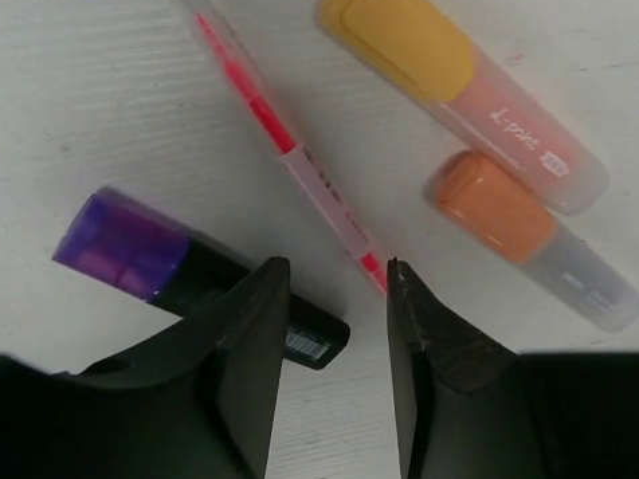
I need to move sideways to line up with the purple-black highlighter at (137, 254), and the move is 6.1 centimetres left.
The thin pink pen at (278, 140) is located 4.6 centimetres from the end effector's fingertips.
Moving straight along its axis, the tool tip reaches the level of the purple-black highlighter at (137, 254) after 0.9 centimetres.
